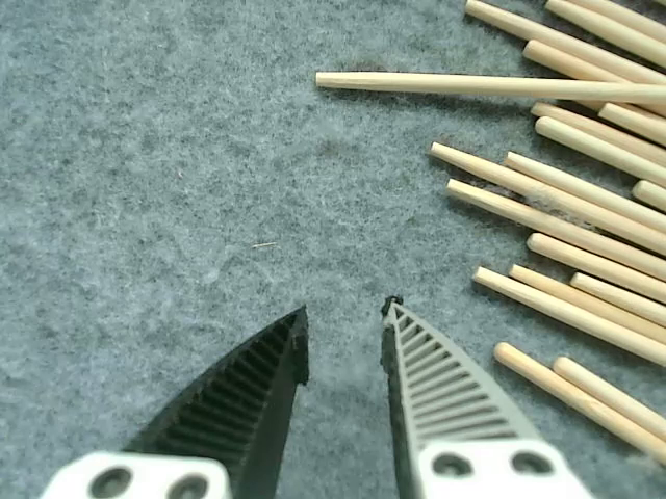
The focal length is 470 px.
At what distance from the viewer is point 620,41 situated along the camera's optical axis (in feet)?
0.486

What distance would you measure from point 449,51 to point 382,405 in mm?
114

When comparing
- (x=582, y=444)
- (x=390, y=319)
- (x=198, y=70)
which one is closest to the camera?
(x=390, y=319)

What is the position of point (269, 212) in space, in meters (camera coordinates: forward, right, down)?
(0.148, -0.020, -0.012)

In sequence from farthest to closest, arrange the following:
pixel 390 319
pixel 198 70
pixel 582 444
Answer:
1. pixel 198 70
2. pixel 582 444
3. pixel 390 319

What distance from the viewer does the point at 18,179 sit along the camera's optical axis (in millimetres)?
155

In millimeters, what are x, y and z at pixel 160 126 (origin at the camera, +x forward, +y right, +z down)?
(155, -57, -41)

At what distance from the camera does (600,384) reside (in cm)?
13.0

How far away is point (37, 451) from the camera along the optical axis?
0.462ft

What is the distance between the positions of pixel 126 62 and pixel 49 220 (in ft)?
0.192

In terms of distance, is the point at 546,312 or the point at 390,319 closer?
the point at 390,319

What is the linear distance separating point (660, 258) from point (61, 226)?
184mm

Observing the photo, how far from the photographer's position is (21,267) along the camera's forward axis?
150 millimetres

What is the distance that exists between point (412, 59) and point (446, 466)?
0.128m

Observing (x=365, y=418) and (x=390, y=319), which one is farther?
(x=365, y=418)

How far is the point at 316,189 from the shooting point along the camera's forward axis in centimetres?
14.9

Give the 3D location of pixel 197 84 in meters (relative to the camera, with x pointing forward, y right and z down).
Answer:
(0.157, -0.045, -0.055)

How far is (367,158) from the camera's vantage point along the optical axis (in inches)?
5.88

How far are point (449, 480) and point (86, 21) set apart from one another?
18.0 cm

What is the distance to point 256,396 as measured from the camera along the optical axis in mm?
94

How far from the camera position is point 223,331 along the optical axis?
0.469 feet

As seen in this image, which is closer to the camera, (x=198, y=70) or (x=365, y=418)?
(x=365, y=418)

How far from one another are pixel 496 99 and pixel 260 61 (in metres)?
0.078
